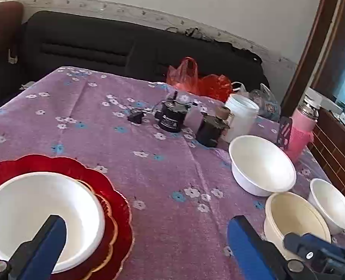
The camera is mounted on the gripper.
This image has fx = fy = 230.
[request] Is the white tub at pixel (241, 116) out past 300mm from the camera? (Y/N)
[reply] Y
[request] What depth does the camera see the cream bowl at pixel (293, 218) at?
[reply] roughly 382mm
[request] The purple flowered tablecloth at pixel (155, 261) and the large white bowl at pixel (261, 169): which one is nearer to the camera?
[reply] the purple flowered tablecloth
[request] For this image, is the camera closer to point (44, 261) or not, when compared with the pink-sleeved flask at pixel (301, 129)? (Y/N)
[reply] Y
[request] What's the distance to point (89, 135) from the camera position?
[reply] roughly 423mm
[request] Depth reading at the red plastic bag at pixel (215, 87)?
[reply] roughly 1329mm
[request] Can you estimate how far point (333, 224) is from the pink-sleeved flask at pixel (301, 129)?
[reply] roughly 259mm
